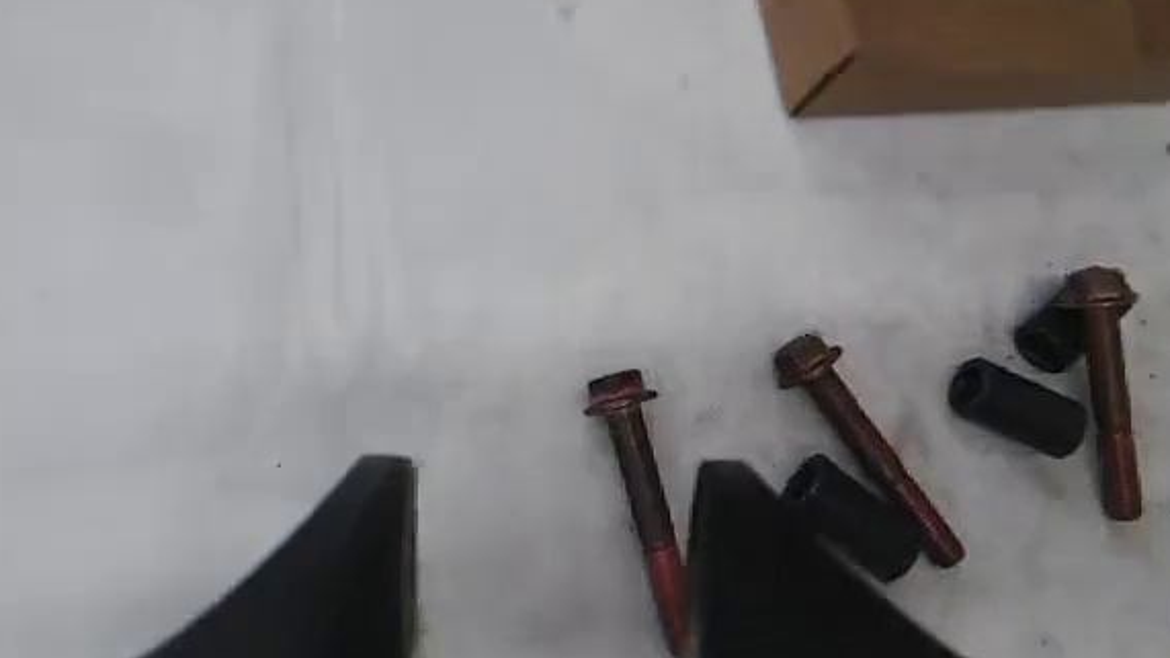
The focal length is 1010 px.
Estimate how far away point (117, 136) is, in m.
0.273
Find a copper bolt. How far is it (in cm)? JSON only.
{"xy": [1097, 292], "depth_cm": 29.6}
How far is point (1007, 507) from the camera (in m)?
0.293
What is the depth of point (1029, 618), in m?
0.284
